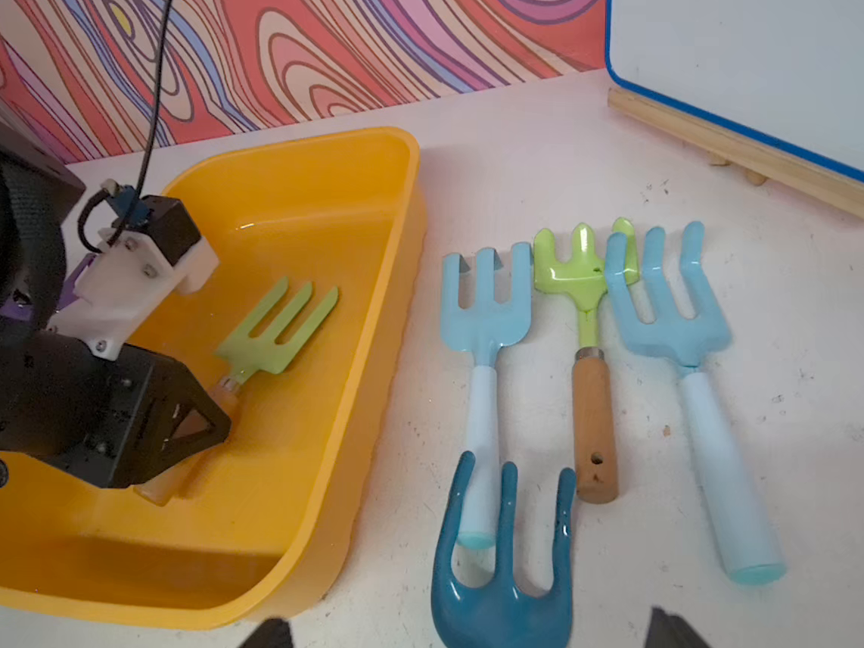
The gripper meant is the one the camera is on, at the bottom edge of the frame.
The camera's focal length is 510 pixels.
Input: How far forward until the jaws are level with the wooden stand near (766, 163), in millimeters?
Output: 298 mm
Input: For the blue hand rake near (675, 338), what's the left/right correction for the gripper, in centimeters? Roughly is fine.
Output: right by 12 cm
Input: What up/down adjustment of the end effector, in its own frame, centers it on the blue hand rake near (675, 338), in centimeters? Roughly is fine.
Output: down by 4 cm
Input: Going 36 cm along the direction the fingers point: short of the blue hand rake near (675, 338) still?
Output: no
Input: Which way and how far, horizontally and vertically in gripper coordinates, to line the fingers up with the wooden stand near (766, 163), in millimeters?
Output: right by 191 mm, up by 42 mm
